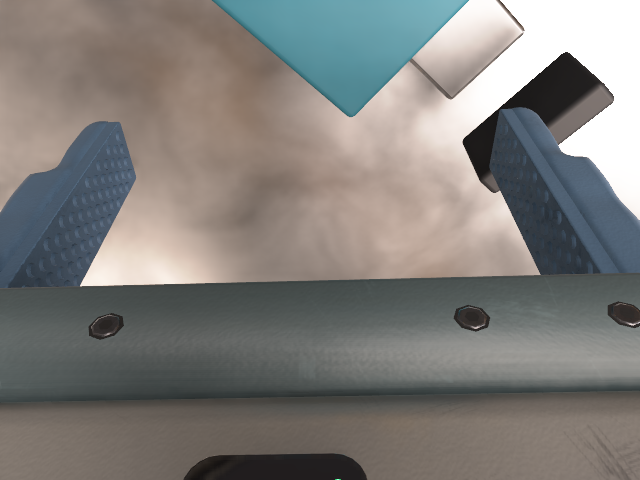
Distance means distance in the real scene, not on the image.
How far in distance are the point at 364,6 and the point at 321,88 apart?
0.026 meters

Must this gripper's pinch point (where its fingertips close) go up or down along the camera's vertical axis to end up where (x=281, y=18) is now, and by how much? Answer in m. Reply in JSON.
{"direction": "up", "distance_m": 0.032}

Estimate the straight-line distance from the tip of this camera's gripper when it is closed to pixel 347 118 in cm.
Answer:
9.1

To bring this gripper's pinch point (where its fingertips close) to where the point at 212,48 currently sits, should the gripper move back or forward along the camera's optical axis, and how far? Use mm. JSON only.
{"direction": "forward", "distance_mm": 65}

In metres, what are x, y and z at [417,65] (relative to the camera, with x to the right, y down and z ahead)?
(0.041, -0.073, 0.221)

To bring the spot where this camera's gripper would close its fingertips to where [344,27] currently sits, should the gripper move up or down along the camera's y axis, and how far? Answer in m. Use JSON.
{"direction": "up", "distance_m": 0.030}

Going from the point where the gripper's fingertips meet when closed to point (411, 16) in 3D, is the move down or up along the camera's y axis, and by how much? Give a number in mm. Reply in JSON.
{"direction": "up", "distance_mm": 33}

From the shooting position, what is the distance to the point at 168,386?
6.5cm

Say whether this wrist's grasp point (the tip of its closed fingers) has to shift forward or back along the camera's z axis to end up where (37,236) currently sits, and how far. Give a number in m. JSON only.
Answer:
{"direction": "back", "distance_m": 0.049}

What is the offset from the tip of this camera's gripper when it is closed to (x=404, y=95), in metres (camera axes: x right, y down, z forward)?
(0.041, -0.036, 0.078)

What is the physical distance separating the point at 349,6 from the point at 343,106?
29mm

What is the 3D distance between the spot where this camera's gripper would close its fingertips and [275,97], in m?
0.088

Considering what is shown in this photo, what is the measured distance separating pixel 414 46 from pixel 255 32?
0.045 metres

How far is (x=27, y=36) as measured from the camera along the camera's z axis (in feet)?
0.733

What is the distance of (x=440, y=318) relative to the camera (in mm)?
72

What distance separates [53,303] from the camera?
77 millimetres

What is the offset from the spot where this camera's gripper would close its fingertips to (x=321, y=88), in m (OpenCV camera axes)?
(0.004, -0.016, -0.003)

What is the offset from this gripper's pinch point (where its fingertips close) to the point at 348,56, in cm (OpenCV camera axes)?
(1.1, -2.4, -0.9)

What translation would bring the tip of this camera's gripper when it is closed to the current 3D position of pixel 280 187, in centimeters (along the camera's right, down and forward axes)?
(-1.7, 0.2, 10.8)

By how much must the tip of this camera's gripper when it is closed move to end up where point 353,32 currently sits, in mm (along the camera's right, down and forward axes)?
(13, -29, -13)
